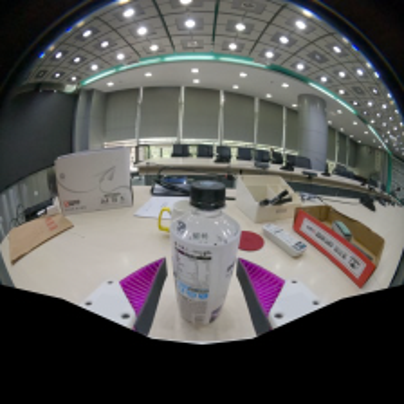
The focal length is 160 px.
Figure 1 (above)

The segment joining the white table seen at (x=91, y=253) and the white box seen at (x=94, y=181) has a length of 28.4 cm.
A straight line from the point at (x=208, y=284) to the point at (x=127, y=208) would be 50.3 cm long.
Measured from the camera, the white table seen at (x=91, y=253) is 28.1 cm away.
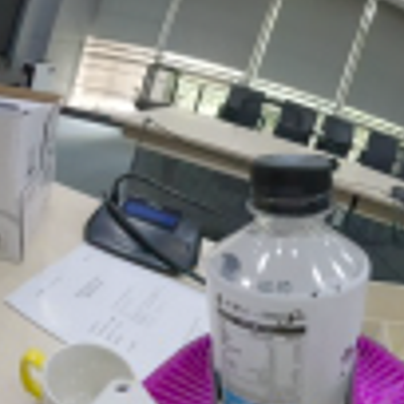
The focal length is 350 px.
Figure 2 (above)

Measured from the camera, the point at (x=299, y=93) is 459.2 cm away.
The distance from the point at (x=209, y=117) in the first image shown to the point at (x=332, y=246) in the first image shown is 517.5 cm.
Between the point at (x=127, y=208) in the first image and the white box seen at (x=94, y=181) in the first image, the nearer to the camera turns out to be the white box seen at (x=94, y=181) in the first image.
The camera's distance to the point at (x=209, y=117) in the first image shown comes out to 462.3 cm.
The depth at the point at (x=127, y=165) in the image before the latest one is 49.9 cm.
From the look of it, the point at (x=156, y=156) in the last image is 192.3 cm from the camera.
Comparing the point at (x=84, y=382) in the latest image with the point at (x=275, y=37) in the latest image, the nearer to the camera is the point at (x=84, y=382) in the latest image.
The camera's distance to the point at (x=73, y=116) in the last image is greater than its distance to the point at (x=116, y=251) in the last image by 412.9 cm.
